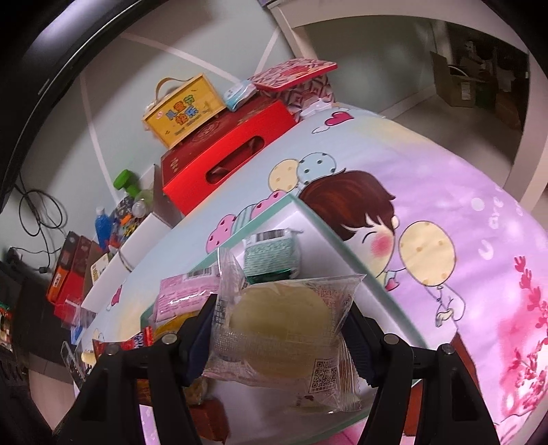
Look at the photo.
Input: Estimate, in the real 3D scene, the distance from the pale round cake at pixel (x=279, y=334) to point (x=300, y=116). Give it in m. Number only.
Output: 0.534
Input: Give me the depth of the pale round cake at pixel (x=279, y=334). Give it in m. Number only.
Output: 0.088
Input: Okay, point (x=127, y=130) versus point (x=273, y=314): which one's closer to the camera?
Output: point (x=273, y=314)
